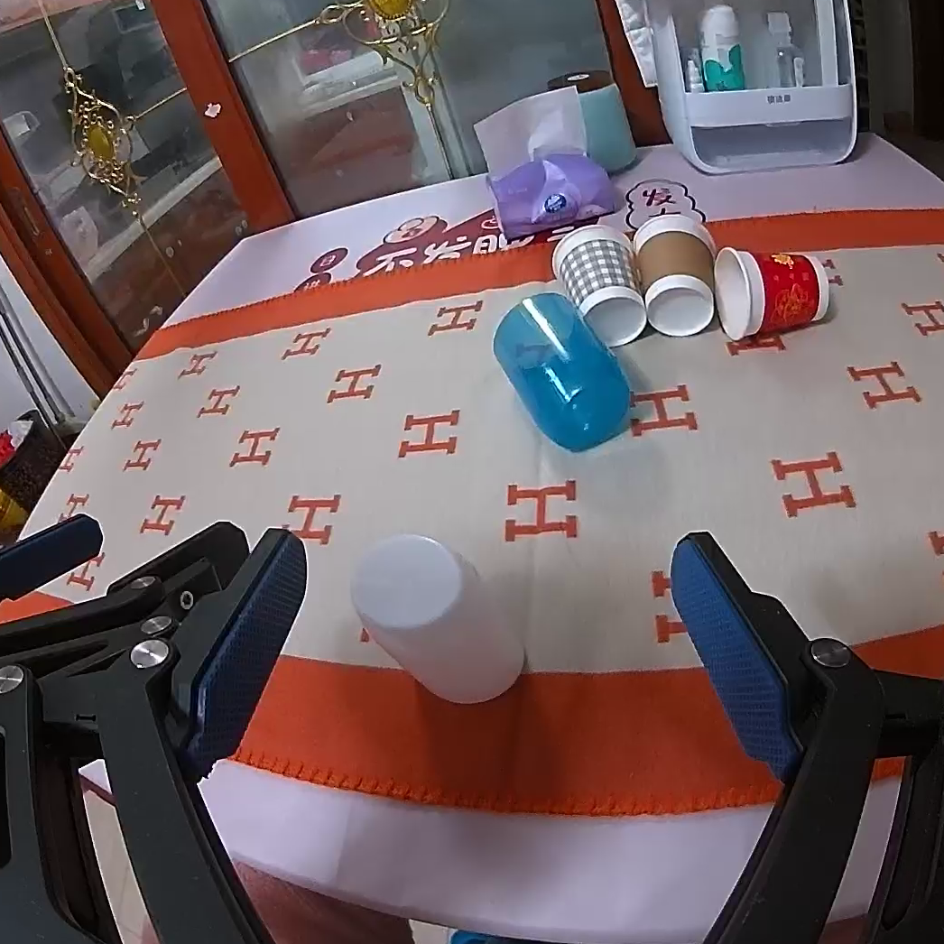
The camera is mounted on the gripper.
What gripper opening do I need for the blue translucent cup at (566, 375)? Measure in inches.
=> 2.7 in.
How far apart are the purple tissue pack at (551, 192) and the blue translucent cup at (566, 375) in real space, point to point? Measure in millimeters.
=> 332 mm.
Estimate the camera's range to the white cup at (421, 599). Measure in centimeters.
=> 22.1 cm.
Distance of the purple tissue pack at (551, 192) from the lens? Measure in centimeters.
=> 60.2 cm.
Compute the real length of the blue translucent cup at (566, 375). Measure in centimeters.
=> 11.8 cm.
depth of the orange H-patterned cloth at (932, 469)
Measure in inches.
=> 10.7 in.
